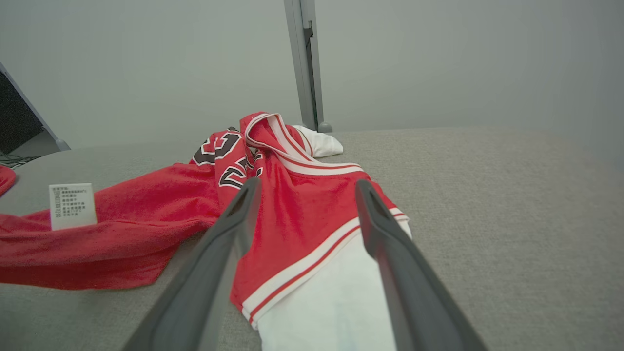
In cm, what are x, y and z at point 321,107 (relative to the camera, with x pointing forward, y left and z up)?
(66.4, -3.3, 18.2)

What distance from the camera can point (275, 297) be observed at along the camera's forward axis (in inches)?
6.64

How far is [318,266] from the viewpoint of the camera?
0.627 feet

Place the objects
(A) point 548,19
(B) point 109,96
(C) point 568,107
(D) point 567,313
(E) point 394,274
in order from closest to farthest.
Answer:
1. (E) point 394,274
2. (D) point 567,313
3. (A) point 548,19
4. (C) point 568,107
5. (B) point 109,96

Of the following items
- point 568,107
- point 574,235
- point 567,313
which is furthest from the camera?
point 568,107

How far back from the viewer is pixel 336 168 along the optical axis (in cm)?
26.5

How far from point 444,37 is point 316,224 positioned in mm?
546

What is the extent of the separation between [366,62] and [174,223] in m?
0.55

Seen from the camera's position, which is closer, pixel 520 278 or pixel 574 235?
pixel 520 278

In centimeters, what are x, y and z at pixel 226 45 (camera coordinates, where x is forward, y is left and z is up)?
(59.4, 20.9, 32.2)

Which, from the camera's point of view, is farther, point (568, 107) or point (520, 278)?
point (568, 107)

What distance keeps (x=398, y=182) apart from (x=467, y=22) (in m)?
0.47

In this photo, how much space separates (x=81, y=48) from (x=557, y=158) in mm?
1072

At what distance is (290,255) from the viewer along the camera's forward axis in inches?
7.83

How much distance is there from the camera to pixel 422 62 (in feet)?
1.82

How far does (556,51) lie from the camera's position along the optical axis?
496 mm

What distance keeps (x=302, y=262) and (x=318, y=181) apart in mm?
90

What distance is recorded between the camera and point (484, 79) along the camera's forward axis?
55.7 centimetres

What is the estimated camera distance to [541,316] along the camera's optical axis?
153 millimetres

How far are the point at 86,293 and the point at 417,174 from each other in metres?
0.35

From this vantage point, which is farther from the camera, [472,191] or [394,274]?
[472,191]

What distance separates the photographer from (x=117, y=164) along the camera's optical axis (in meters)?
0.40

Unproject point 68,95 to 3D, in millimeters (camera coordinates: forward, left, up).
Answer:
(743, 791, 255)
